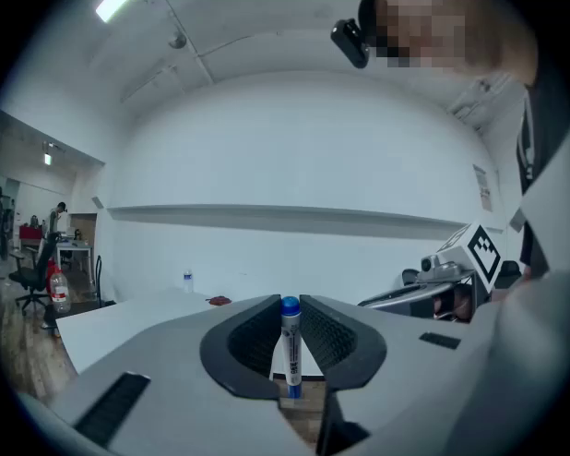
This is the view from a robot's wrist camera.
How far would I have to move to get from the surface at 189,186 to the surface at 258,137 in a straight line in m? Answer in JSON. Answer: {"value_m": 0.601}
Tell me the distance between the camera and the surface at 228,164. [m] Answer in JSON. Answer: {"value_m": 0.839}
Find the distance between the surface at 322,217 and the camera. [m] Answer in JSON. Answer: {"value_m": 0.918}
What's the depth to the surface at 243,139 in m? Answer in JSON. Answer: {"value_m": 0.818}
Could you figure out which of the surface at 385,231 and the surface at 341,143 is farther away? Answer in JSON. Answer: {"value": "surface at 385,231"}
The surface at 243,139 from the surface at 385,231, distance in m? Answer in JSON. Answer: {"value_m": 1.165}
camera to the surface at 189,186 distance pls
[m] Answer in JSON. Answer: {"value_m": 0.880}
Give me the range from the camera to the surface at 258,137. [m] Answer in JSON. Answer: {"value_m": 0.800}
